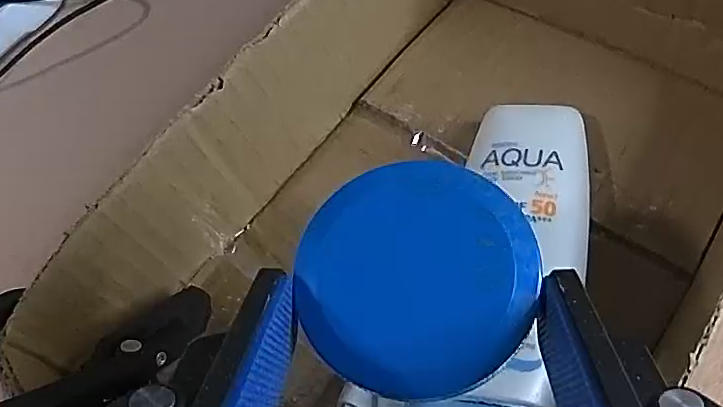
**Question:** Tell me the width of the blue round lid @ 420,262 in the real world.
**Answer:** 1.8 inches

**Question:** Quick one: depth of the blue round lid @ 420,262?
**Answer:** 4.5 inches

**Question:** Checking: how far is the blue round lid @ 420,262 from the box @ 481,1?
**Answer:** 7.7 inches

